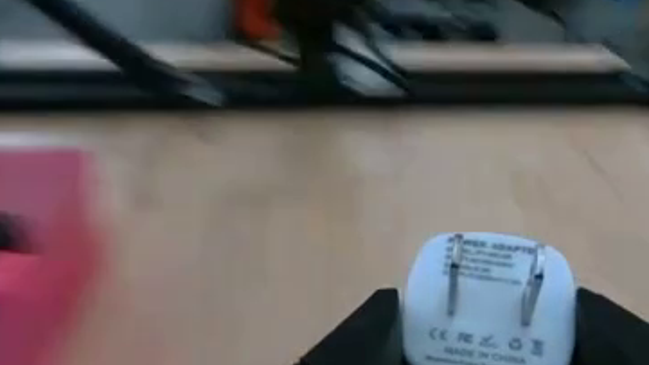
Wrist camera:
distance from the small white plug adapter at column 488, row 329 to the spot at pixel column 27, row 92 is roughly 22.9 in
The small white plug adapter at column 488, row 329 has a depth from the camera of 3.4 in.
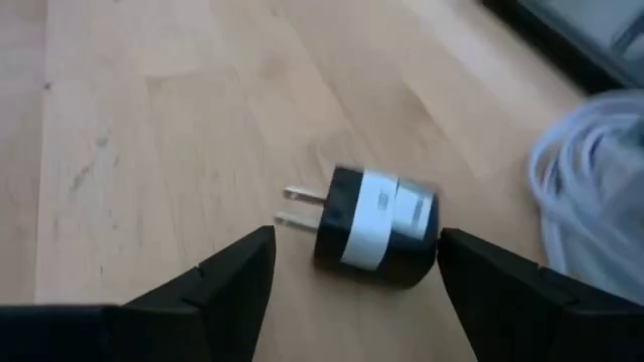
distance from the spot at pixel column 476, row 105 to the spot at pixel column 560, row 53 is roughly 3.6 in
The spot at pixel column 570, row 78 has a depth from the camera of 8.0 in.
